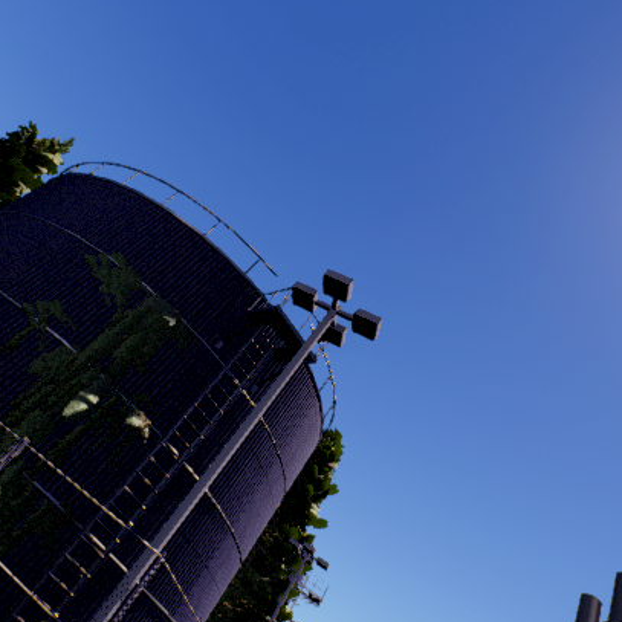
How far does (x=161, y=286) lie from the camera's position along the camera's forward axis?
1603cm

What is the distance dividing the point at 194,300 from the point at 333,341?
5557 millimetres

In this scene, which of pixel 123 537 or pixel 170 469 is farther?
pixel 170 469

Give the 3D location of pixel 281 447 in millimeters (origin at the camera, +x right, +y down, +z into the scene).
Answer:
(-1163, 5146, 18876)

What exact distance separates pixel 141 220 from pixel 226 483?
9.62 metres

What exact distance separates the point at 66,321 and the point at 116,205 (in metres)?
5.23

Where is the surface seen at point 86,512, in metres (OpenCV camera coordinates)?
(-6.05, 5.40, 12.93)

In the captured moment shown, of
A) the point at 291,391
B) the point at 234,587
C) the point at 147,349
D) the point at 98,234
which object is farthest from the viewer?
the point at 234,587

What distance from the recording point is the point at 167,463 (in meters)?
14.7

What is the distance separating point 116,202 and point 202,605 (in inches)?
570

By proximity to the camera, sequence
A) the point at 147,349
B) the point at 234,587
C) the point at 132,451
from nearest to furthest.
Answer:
the point at 132,451
the point at 147,349
the point at 234,587

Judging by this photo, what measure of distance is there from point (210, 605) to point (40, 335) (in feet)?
37.5

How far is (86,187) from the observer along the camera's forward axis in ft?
59.7

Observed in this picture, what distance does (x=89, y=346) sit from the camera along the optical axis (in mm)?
14073

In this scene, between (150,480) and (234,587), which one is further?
(234,587)

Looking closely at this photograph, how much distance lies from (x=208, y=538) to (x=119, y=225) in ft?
36.2

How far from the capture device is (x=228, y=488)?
650 inches

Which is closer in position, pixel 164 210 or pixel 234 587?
pixel 164 210

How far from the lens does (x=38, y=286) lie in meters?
14.6

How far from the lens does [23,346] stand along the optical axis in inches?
531

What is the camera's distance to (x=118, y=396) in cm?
1402

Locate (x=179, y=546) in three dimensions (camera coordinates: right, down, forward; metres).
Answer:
(-4.05, 7.16, 15.01)

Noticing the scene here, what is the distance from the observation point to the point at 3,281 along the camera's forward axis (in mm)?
14508
